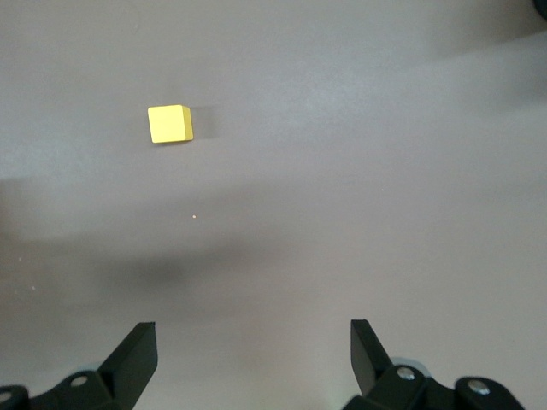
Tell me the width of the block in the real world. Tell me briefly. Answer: About 6.0 cm.
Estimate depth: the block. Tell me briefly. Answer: Around 47.2 cm.
